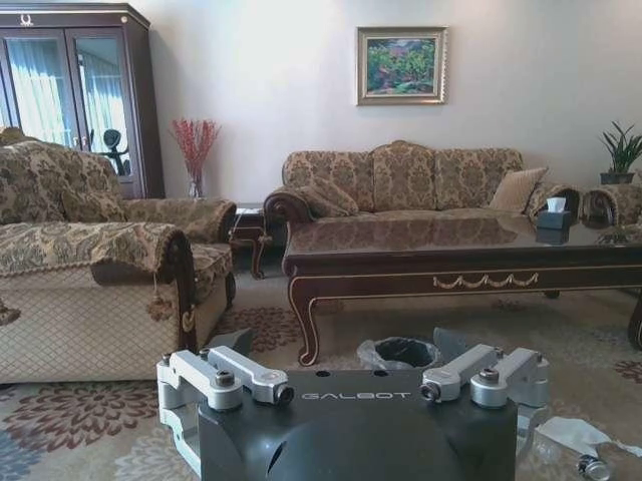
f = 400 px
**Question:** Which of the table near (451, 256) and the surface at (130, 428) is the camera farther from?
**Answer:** The table near (451, 256)

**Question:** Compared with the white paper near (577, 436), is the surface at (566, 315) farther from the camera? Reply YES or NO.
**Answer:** YES

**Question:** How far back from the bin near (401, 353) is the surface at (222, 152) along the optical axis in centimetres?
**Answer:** Around 221 centimeters

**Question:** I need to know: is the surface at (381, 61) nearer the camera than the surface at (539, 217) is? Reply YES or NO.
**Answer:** NO

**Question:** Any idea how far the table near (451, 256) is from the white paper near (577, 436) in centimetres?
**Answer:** Around 73 centimeters

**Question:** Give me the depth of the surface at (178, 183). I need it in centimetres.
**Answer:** Around 365 centimeters

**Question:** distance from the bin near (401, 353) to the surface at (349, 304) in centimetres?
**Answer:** Around 102 centimeters

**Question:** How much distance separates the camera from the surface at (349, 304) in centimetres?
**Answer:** Around 241 centimeters

